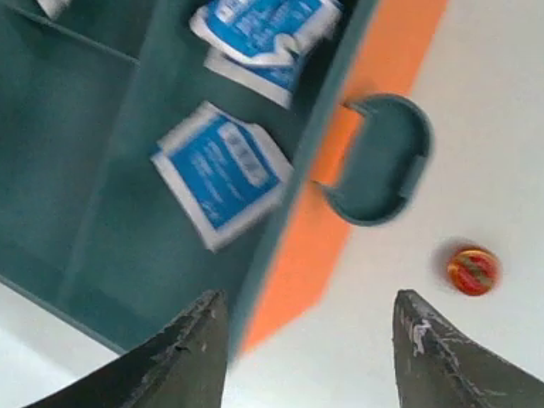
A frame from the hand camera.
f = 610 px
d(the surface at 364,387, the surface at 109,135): 19.2cm.
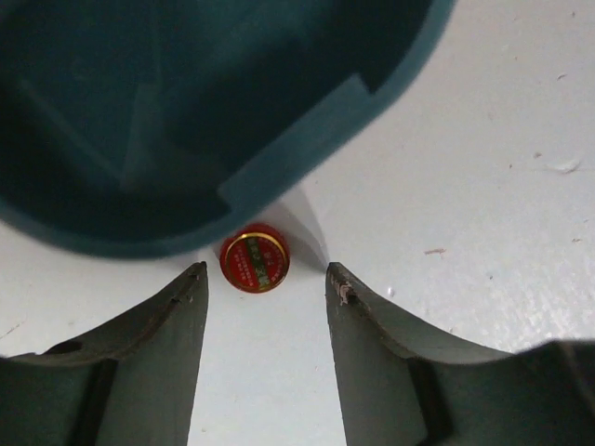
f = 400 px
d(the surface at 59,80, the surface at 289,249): 9.8cm.
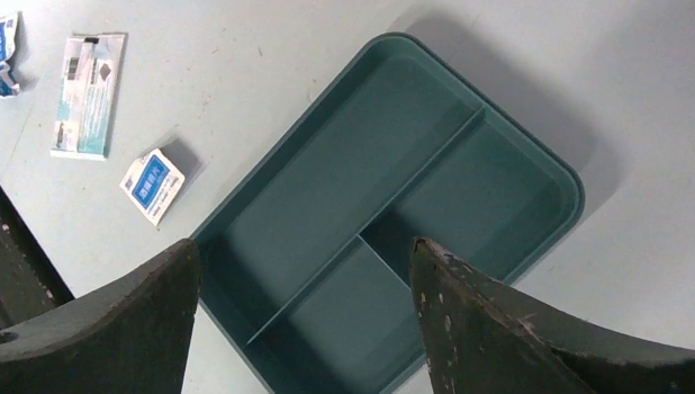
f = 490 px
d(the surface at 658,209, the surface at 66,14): 46.0cm.
